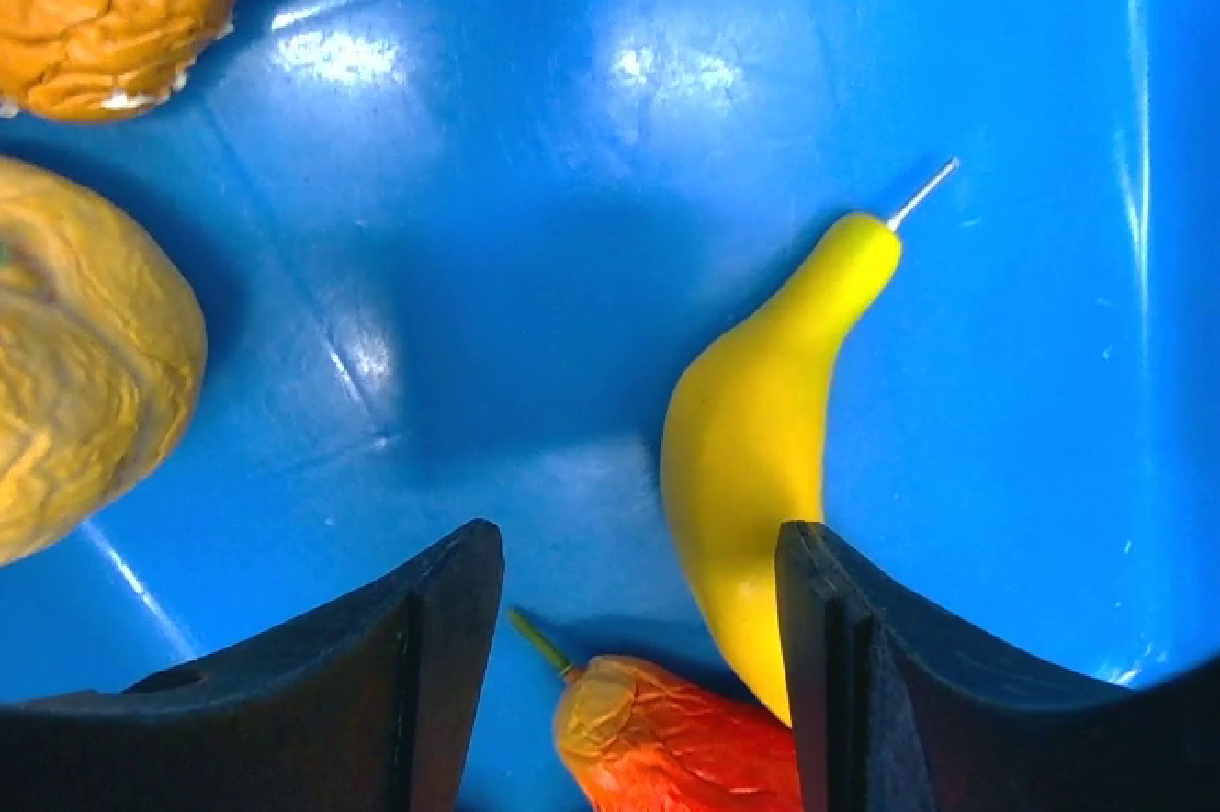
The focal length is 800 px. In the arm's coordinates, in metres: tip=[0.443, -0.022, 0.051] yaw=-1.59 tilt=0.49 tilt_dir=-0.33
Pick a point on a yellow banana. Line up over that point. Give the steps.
Yellow banana: pixel (741, 462)
Spot straight below the gripper: (617, 459)
Gap right in the picture ≈ 0.021 m
Gap up in the picture ≈ 0.011 m
Picture right, in the arm's axes = (cos(yaw), sin(yaw)) = (cos(-1.59), sin(-1.59)) = (-0.019, -1.000)
Picture up, in the arm's axes = (-sin(yaw), cos(yaw)) = (1.000, -0.019)
Move = gap right × picture right + gap up × picture up = 0.021 × (-0.019, -1.000) + 0.011 × (1.000, -0.019) = (0.011, -0.021) m
New position = tip + move = (0.443, -0.022) + (0.011, -0.021) = (0.454, -0.043) m
Distance to move = √(0.011² + (-0.021)²) = 0.024 m
Lined up before moving (within 0.02 m)? 0.024 ≥ 0.02, so no
